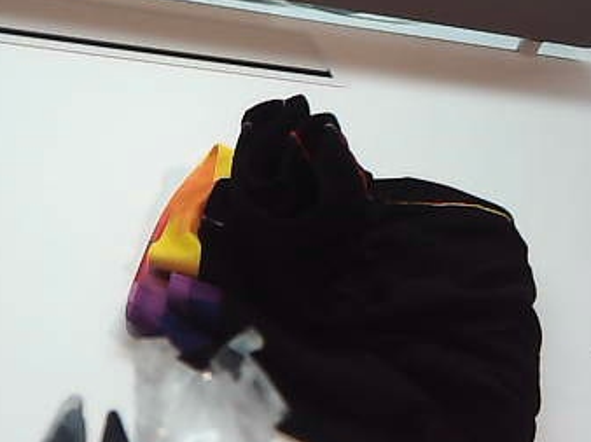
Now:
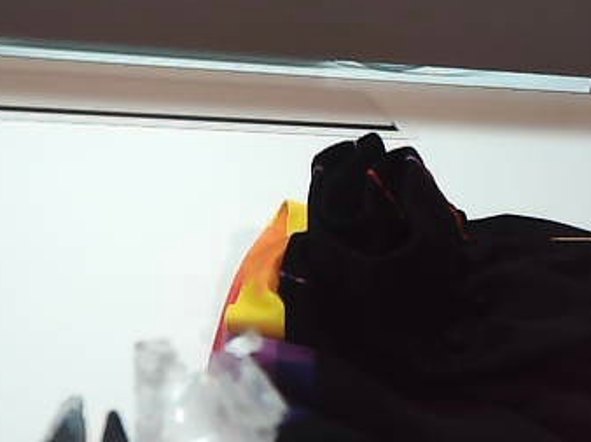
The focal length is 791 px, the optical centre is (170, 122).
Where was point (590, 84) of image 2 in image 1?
[517, 43]
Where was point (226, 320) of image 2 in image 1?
[149, 255]
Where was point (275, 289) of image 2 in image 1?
[196, 231]
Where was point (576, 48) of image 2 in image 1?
[509, 8]
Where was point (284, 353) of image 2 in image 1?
[195, 291]
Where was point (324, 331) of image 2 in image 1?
[233, 273]
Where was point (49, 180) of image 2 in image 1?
out of view
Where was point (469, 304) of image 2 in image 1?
[360, 261]
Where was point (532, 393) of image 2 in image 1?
[399, 343]
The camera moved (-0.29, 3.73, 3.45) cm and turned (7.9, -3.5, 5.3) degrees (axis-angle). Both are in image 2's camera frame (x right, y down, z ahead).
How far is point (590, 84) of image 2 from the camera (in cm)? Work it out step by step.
In image 1: (517, 43)
Lens distortion: small
Without the rotation = (517, 43) rotated by (-7.9, 3.5, -5.3) degrees = (570, 117)
Parallax in y = 117 - 84 = 33 px
Pixels from centre = 117 - 122 = -5 px
Depth = (focal length * move down - pixels from centre * move ahead) / parallax = (791 * 3.73 - (-5) * 3.45) / 33 = (2950.43 - (-17.25)) / 33 = 2967.68 / 33 = 89.9 cm
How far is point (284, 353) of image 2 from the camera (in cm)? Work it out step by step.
In image 1: (195, 291)
Lens distortion: small
Without the rotation = (195, 291) rotated by (-7.9, 3.5, -5.3) degrees = (267, 405)
Parallax in y = 405 - 353 = 52 px
Pixels from centre = 405 - 122 = 283 px
Depth = (focal length * move down - pixels from centre * move ahead) / parallax = (791 * 3.73 - 283 * 3.45) / 52 = (2950.43 - 976.35) / 52 = 1974.08 / 52 = 38.0 cm
